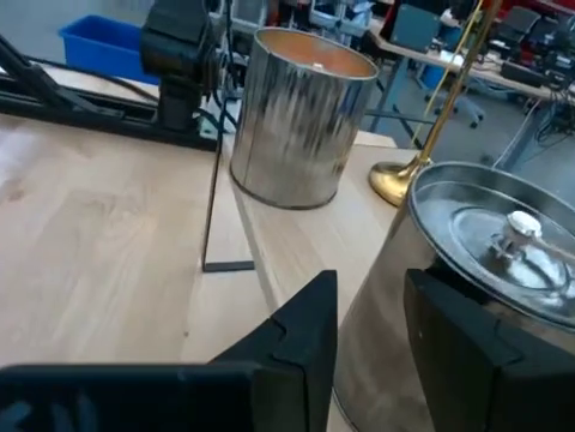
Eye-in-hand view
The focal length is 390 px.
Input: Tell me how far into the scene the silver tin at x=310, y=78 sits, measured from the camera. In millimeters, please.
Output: 198
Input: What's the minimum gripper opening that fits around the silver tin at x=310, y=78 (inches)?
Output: 3
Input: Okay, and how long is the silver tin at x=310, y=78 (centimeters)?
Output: 11
